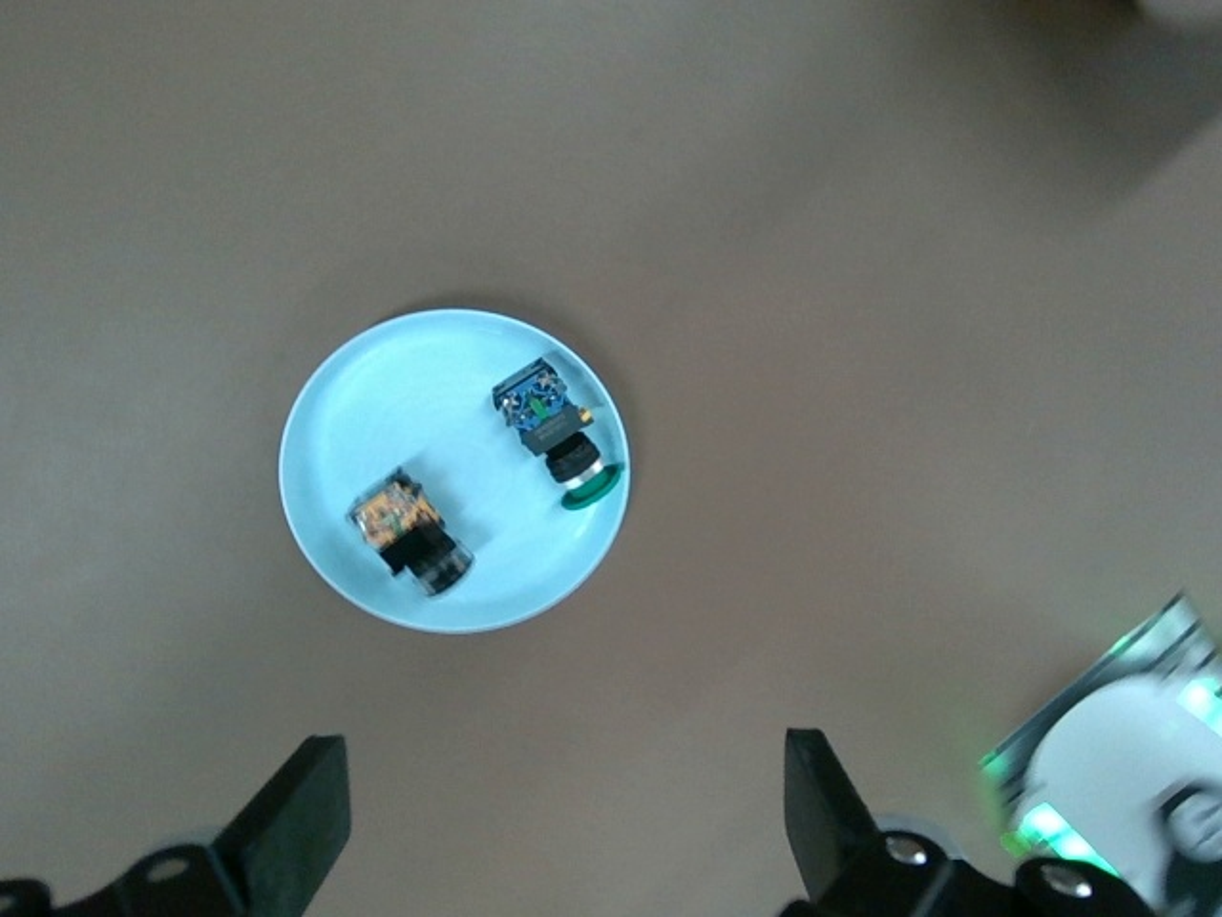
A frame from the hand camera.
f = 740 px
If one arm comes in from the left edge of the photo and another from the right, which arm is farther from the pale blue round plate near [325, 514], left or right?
right

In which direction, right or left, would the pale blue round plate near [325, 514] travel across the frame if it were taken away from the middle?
left

